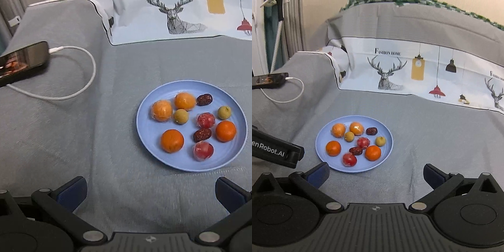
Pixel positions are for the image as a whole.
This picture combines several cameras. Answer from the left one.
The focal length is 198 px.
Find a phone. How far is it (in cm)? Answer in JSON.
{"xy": [5, 70], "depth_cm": 22.6}
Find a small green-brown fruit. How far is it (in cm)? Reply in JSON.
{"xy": [224, 112], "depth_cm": 35.1}
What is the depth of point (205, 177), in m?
0.30
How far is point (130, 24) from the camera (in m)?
0.57
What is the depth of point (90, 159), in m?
0.31
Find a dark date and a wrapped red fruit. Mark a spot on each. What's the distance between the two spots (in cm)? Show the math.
Dark date: pixel (204, 100), depth: about 37.4 cm
Wrapped red fruit: pixel (203, 150), depth: about 30.4 cm
Difference in the image plane: about 9.4 cm
Depth difference = 37.4 - 30.4 = 7.0 cm
Distance = sqrt(difference in the image plane^2 + depth difference^2) = sqrt(9.4^2 + 7.0^2) = 11.7 cm
